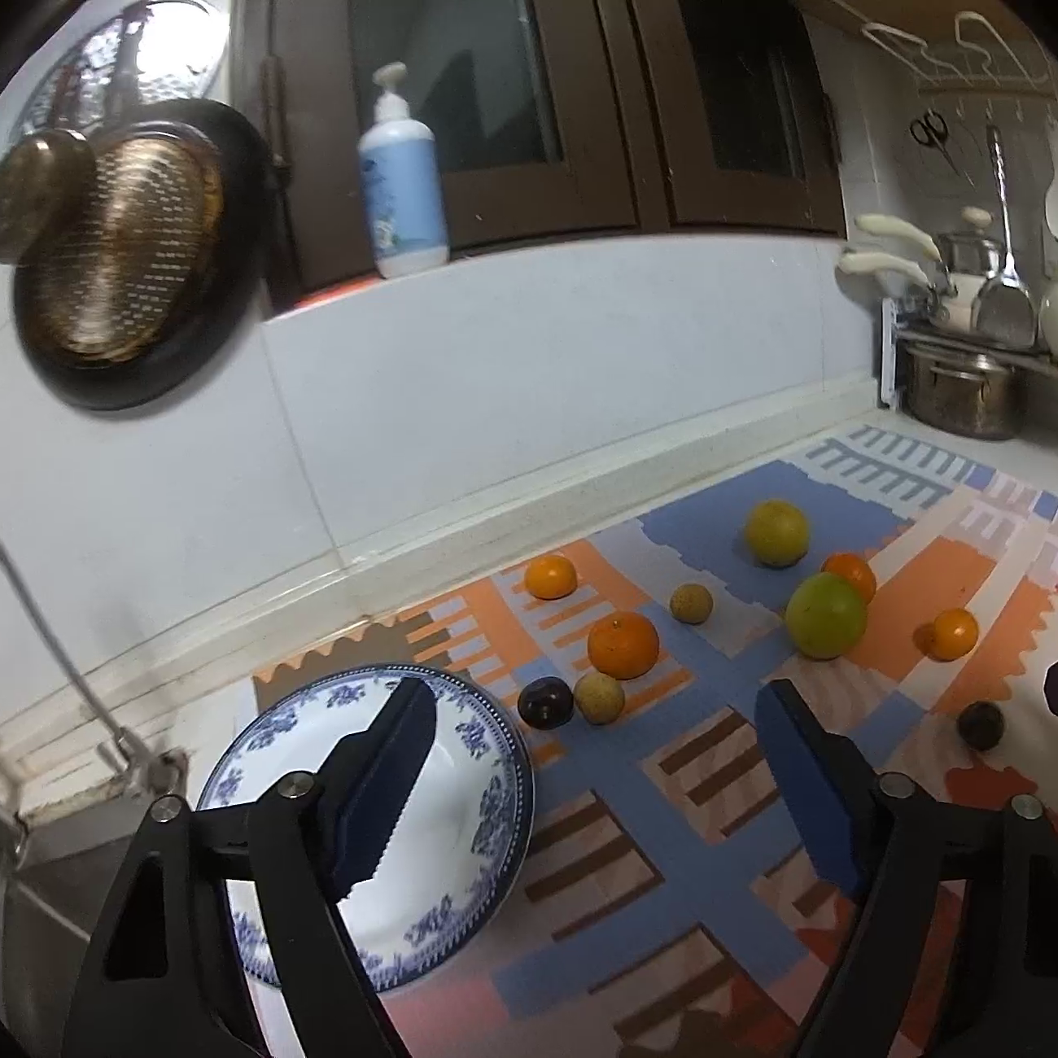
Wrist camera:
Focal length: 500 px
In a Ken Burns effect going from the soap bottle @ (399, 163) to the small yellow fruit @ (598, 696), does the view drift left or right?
right
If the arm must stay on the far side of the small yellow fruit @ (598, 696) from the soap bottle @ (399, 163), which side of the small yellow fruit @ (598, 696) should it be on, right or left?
right
